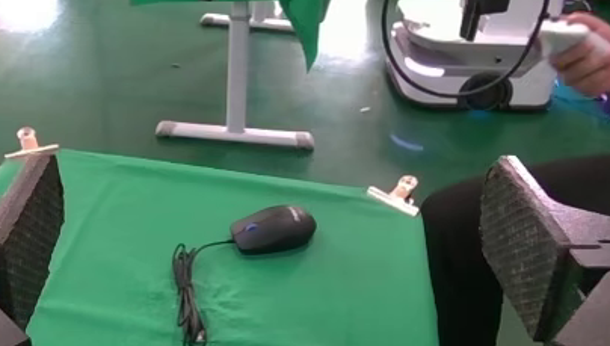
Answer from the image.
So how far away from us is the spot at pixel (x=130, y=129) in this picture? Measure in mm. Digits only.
2287
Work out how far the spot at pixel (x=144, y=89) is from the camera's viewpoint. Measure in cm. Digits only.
251.4
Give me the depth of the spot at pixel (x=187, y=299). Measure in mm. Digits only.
729
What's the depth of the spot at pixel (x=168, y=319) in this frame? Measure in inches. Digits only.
28.1
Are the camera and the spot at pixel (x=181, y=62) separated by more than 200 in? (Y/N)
N
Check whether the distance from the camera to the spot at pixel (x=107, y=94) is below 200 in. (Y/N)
Y
